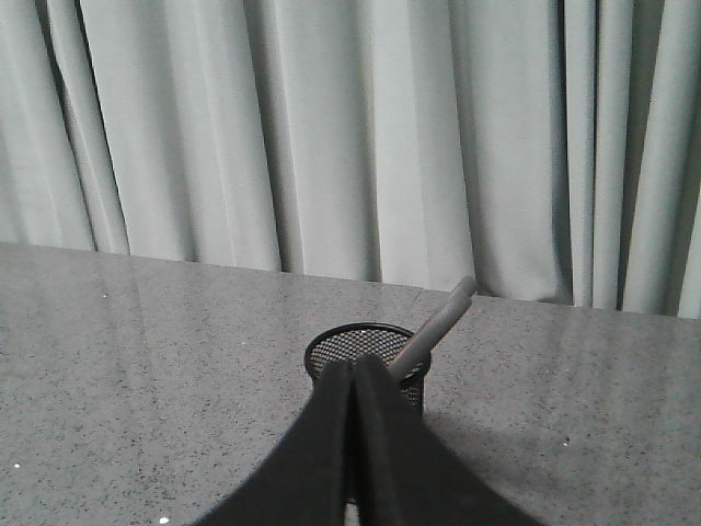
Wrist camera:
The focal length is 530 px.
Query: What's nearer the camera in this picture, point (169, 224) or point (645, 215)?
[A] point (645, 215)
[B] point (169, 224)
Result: A
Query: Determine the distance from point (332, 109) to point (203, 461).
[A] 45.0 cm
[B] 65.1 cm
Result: A
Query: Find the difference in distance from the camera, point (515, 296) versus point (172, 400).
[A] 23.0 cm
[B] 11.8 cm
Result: A
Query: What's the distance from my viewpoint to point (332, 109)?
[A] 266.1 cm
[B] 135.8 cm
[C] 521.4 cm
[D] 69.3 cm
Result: D
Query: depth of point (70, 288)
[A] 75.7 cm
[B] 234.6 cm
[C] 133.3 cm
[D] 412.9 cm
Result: A
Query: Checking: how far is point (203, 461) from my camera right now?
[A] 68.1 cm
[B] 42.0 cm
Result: B
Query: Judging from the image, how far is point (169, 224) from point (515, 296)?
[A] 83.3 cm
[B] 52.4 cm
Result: B
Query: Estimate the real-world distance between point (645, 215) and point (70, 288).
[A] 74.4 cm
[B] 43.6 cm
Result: A
